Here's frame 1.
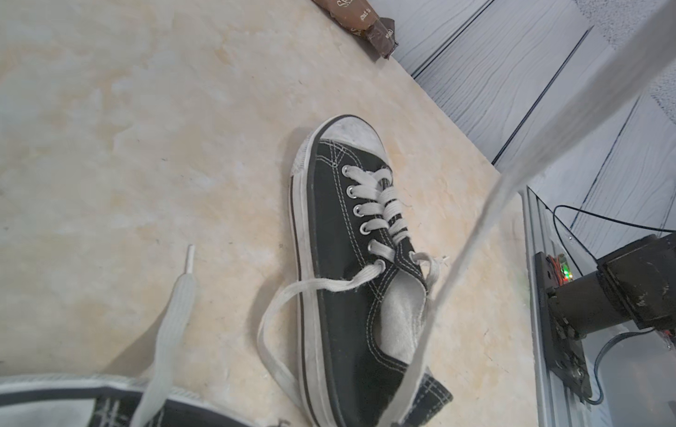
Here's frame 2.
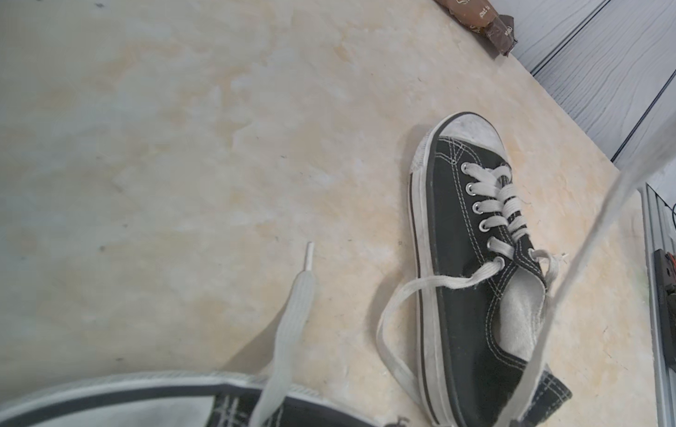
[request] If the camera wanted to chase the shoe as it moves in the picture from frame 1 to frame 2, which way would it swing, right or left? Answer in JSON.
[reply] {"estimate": "right"}
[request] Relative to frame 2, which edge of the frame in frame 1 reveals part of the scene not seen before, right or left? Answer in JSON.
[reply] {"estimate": "right"}
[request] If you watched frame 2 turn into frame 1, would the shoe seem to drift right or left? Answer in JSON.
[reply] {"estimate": "left"}
